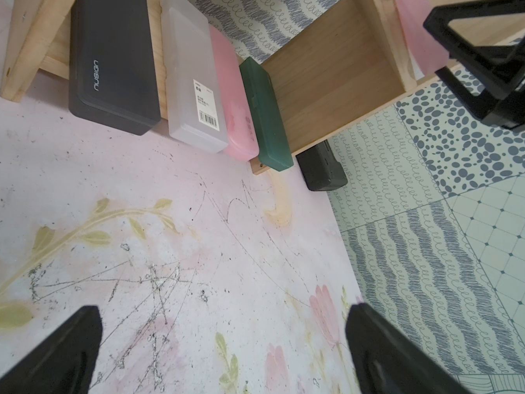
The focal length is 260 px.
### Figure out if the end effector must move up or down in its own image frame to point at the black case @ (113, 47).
up

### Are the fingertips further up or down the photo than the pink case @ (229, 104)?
down

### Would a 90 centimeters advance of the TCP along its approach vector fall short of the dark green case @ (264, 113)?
no

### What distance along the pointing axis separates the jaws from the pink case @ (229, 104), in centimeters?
29.7 centimeters

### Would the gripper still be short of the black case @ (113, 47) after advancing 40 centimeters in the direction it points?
no

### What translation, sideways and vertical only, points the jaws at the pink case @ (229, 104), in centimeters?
right 0.7 centimeters / up 0.2 centimeters

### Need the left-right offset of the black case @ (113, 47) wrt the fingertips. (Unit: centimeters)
left 9.4 centimeters

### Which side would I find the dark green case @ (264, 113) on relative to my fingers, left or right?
right

